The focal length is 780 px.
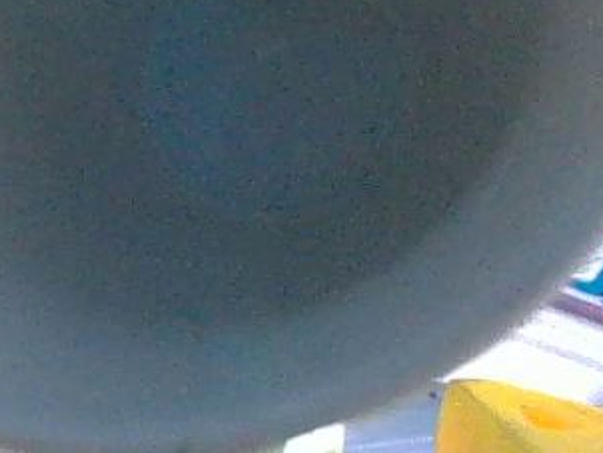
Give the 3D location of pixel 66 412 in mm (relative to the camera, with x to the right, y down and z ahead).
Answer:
(-16, 13, 54)

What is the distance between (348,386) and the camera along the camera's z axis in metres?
0.051

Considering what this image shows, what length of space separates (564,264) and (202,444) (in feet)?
0.081

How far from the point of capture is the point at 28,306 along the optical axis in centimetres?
6.7

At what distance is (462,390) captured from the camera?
92mm

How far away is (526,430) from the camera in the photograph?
0.081 m

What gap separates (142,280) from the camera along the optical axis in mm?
79

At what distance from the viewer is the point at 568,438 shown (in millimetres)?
81

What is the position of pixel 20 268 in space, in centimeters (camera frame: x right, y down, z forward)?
(-2.7, 0.4, 7.2)

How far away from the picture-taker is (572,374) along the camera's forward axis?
1.301 ft

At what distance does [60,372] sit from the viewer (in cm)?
5.9

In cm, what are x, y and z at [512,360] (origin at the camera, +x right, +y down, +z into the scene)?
(9.2, 5.8, 37.5)

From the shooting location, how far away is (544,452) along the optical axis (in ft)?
0.254
